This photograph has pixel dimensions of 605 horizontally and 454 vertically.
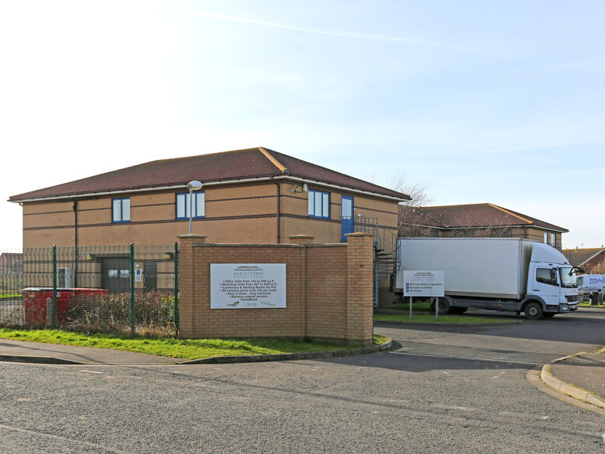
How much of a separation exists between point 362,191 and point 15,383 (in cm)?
2115

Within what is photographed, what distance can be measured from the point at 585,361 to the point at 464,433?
21.8ft

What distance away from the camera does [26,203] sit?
31933 mm

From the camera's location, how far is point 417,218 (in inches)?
1916

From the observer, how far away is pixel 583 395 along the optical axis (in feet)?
27.8

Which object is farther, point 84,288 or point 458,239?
point 458,239

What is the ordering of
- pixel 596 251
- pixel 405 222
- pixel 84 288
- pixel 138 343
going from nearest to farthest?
1. pixel 138 343
2. pixel 84 288
3. pixel 405 222
4. pixel 596 251

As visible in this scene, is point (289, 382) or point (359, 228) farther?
point (359, 228)

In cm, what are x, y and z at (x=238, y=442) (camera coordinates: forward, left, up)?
(595, 64, -215)

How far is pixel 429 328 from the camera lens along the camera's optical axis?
1987 cm

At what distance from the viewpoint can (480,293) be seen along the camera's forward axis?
25.0 metres

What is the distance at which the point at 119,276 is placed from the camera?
589 inches

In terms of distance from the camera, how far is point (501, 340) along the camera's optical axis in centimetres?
1640

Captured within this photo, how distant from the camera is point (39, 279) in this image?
1648 centimetres

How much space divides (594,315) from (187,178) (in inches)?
795

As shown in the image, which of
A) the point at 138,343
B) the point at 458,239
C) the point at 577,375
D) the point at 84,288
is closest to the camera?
the point at 577,375

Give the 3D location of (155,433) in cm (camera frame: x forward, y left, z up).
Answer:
(619, 153, -215)

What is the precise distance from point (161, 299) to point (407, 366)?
6552 millimetres

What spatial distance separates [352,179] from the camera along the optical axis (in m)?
30.7

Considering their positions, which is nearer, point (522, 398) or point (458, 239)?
point (522, 398)

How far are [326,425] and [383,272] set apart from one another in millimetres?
22013

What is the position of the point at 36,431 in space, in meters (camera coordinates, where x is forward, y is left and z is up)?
(6.16, 2.77, -2.12)

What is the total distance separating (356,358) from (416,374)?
6.77 feet
